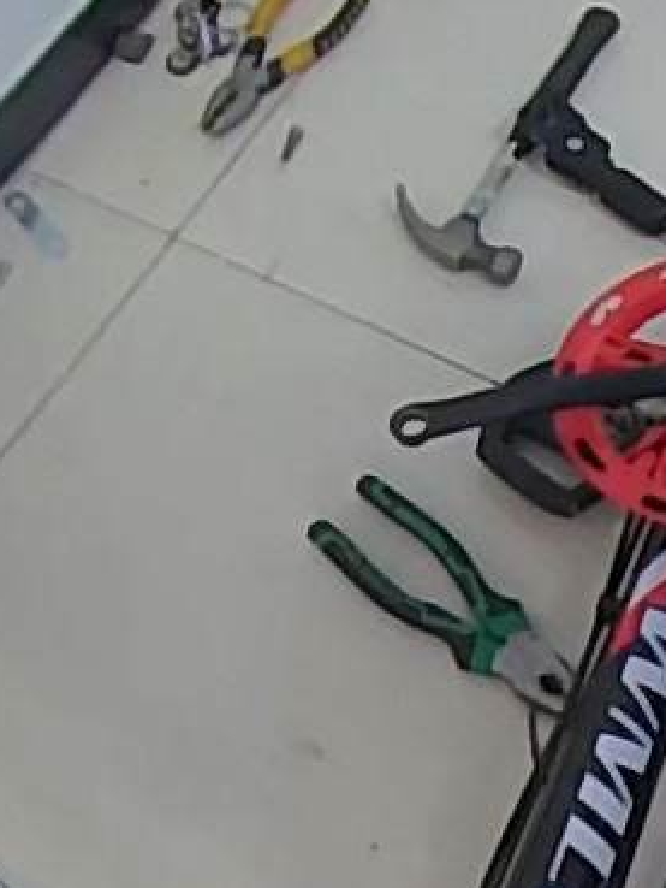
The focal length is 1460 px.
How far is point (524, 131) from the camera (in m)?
0.929
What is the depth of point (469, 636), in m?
0.785
